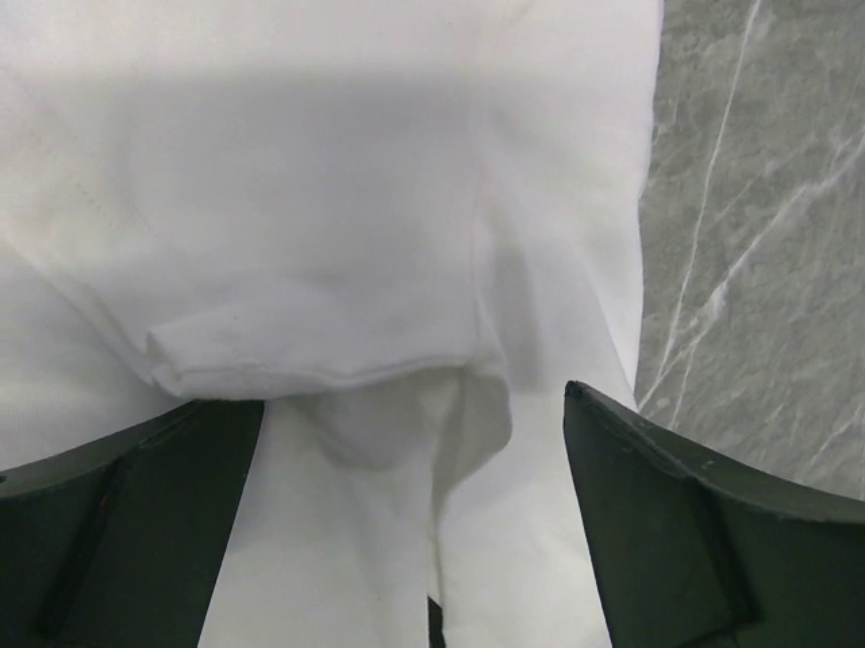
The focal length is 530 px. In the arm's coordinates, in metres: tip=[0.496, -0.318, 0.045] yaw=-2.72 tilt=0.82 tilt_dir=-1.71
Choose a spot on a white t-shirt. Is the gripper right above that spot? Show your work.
White t-shirt: pixel (353, 215)
Going straight down, the gripper lands at: (375, 369)
Gap right in the picture ≈ -0.006 m
Gap up in the picture ≈ 0.049 m
Picture right, in the arm's axes = (cos(yaw), sin(yaw)) = (cos(-2.72), sin(-2.72)) = (-0.912, -0.409)
Picture up, in the arm's axes = (-sin(yaw), cos(yaw)) = (0.409, -0.912)
Move = gap right · picture right + gap up · picture up = -0.006 · (-0.912, -0.409) + 0.049 · (0.409, -0.912) = (0.026, -0.042) m
Target = tip + move = (0.496, -0.318) + (0.026, -0.042) = (0.522, -0.360) m
Length of the move = √(0.026² + (-0.042)²) = 0.049 m
Lined up (within 0.02 m)? 0.049 ≥ 0.02, so no
